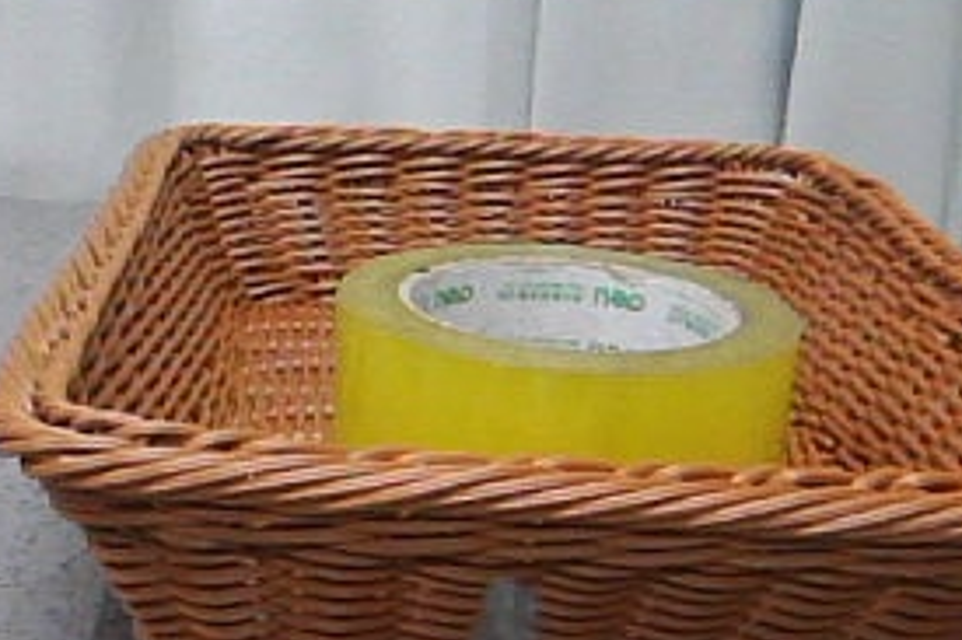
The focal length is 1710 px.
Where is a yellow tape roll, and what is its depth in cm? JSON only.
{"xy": [470, 347], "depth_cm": 36.9}
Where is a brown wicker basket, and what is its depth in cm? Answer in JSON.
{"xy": [897, 550], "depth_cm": 30.2}
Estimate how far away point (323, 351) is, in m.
0.549
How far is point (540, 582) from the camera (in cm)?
30.8
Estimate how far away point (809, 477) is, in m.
0.301
